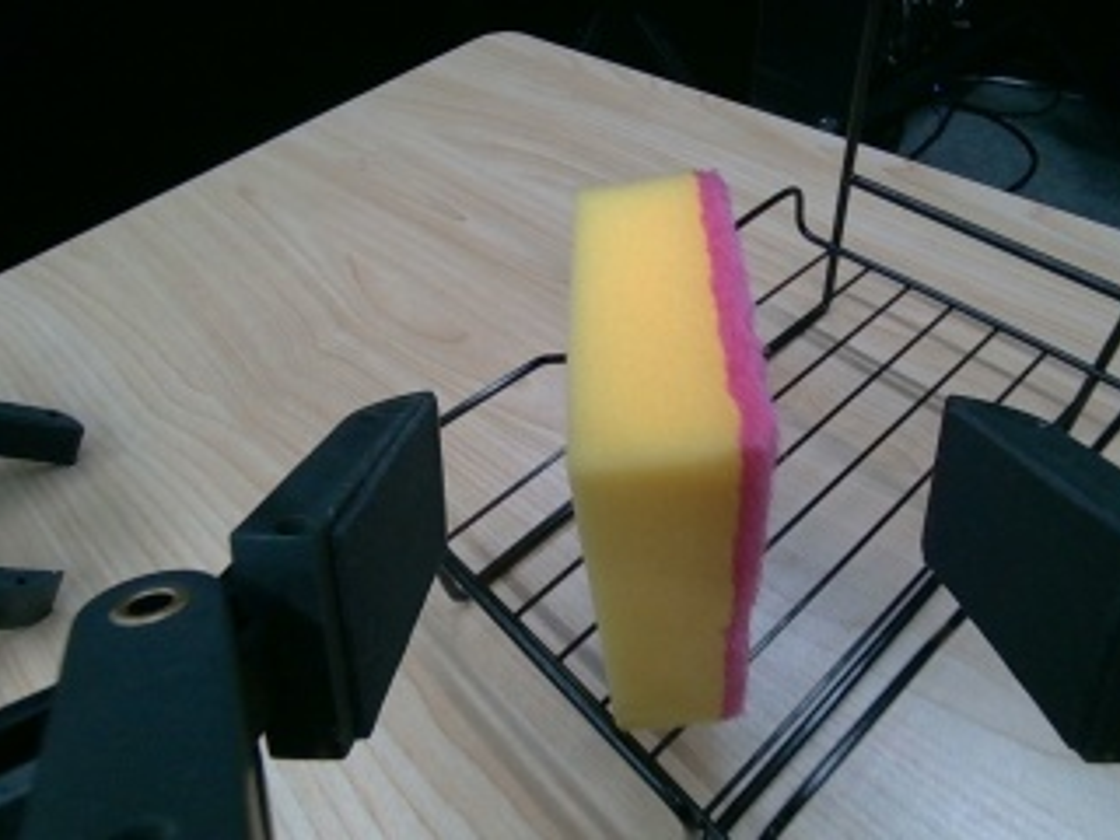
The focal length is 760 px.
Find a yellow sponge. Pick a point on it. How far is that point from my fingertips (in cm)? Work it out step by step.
Where the fingertips would meet: pixel (684, 478), depth: about 11.2 cm
Yellow sponge: pixel (656, 474), depth: about 10.4 cm
Ahead = object depth - fingertip depth = 10.4 - 11.2 = -0.8 cm
Right of the fingertips: about -0.5 cm
Down from the fingertips: about -0.1 cm
Total distance = sqrt(ahead^2 + right^2 + down^2) = sqrt((-0.8)^2 + (-0.5)^2 + (-0.1)^2) = 0.9 cm
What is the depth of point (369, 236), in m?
0.398
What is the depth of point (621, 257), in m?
0.130
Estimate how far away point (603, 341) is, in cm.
11.7
